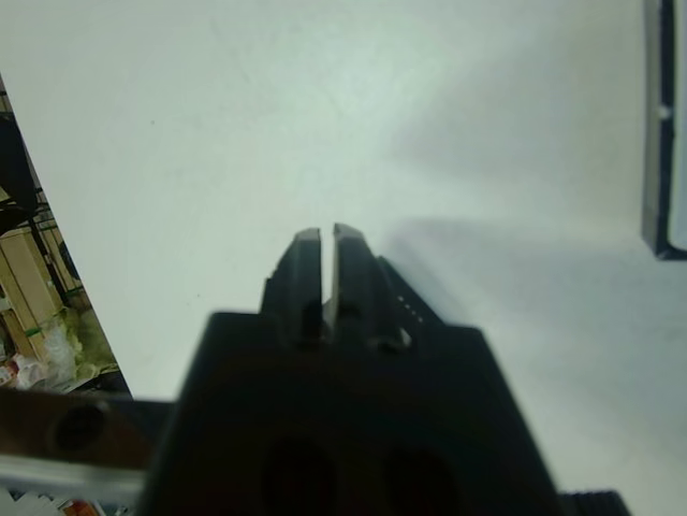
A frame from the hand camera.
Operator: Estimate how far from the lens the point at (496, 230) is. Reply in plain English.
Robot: 12.2 centimetres from the camera.
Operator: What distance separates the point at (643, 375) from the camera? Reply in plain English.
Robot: Maybe 11.2 centimetres.
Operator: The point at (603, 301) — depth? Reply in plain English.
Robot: Depth: 11.1 centimetres.
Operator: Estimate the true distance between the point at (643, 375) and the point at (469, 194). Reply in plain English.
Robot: Straight line: 9.1 centimetres.
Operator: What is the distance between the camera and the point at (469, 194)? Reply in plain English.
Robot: Roughly 12.3 centimetres.
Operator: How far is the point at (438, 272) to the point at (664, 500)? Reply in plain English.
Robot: Best guess: 13.2 centimetres.
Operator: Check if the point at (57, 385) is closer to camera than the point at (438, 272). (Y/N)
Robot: N
